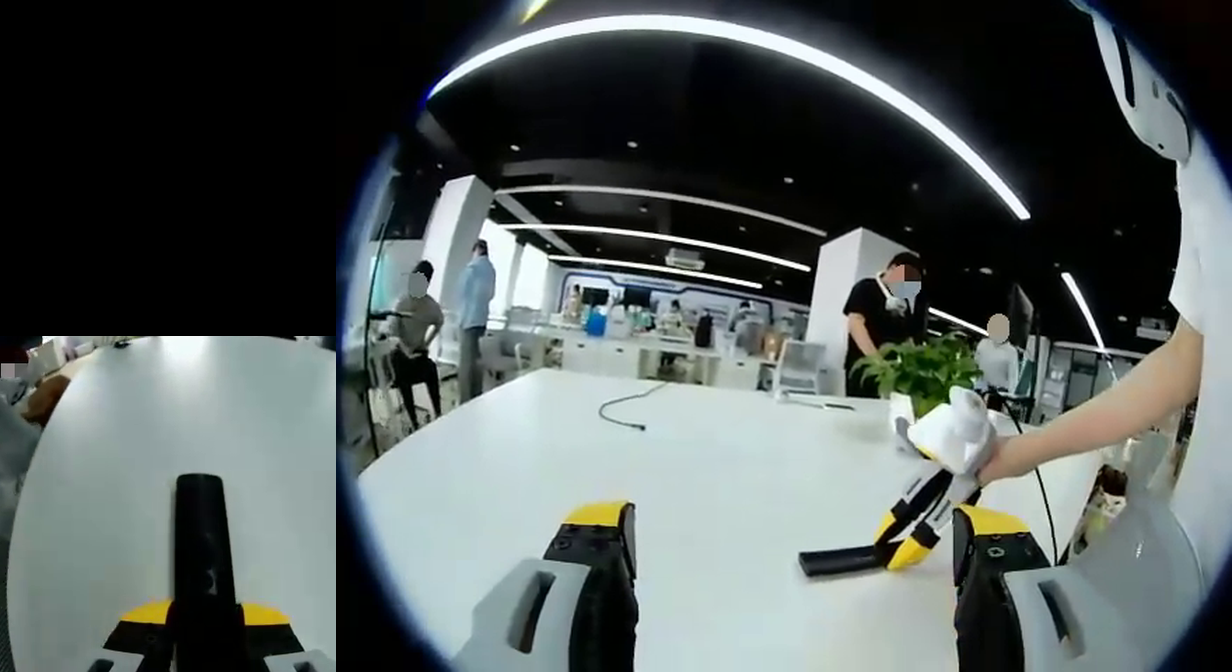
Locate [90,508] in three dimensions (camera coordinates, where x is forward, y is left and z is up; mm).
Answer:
(170, 67, -4)

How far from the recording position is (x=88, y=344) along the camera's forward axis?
9.486ft

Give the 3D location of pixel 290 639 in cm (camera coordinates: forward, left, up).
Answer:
(5.9, -4.7, -5.6)

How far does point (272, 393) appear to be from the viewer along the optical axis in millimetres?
244

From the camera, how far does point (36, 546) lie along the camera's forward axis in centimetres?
15.6

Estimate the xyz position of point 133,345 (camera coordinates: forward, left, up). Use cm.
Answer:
(45.3, 12.0, 44.3)

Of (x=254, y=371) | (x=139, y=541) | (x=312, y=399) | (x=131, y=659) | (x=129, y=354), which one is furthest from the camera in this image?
(x=129, y=354)

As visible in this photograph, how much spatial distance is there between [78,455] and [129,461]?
2.57 inches

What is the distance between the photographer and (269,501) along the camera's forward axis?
0.498 ft

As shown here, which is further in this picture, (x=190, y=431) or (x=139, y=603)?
(x=190, y=431)

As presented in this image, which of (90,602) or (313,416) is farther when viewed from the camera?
(313,416)

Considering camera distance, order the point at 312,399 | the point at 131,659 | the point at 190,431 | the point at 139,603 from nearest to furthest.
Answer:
the point at 131,659, the point at 139,603, the point at 190,431, the point at 312,399

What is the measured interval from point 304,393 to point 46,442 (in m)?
0.394

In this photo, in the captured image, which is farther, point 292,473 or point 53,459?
point 53,459

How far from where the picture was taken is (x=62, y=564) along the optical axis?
0.476 feet

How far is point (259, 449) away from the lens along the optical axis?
183mm

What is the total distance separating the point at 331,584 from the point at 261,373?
34.6 cm

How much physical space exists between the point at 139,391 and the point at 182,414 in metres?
0.098

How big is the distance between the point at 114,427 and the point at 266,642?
0.790 feet

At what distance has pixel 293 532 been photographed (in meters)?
0.135

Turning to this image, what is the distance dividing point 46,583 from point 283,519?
197mm

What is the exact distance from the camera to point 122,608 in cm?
12.5

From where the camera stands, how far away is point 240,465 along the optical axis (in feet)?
0.572
